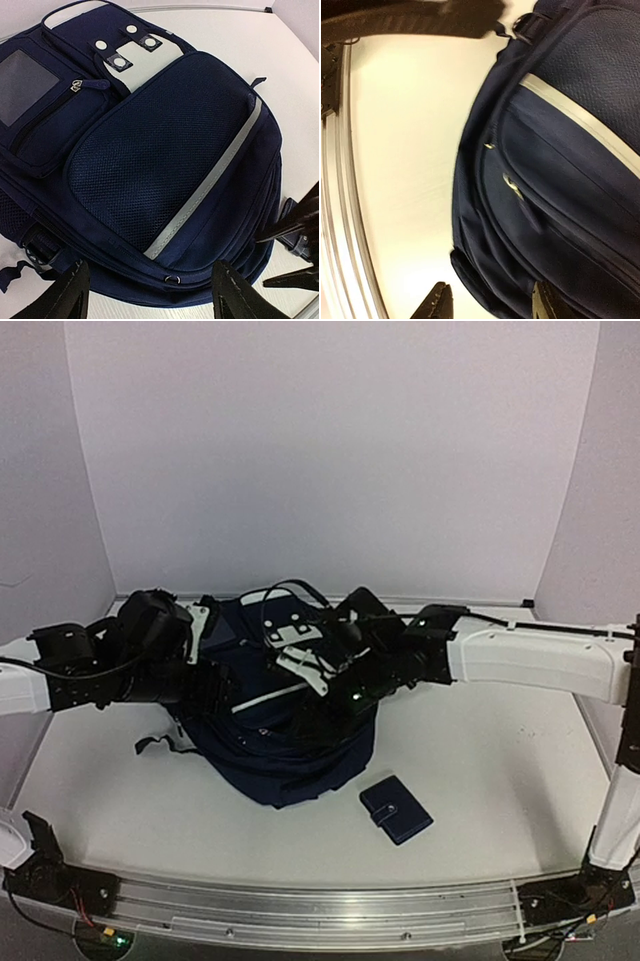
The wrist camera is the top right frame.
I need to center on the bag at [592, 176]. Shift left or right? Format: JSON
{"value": "right"}
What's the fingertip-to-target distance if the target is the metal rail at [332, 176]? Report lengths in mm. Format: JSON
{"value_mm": 306}
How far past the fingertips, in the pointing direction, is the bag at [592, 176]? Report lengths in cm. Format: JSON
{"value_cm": 4.7}
